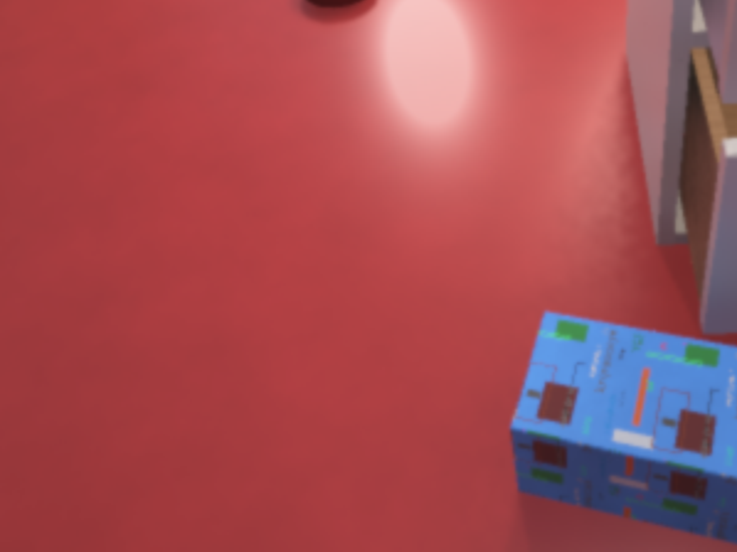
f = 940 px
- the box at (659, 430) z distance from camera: 44.0 centimetres
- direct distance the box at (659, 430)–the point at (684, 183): 19.5 centimetres
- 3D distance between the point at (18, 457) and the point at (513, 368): 28.8 centimetres
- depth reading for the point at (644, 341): 47.1 centimetres
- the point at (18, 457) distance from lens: 57.8 centimetres
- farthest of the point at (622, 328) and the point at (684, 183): the point at (684, 183)
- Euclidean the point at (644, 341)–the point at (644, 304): 9.8 centimetres
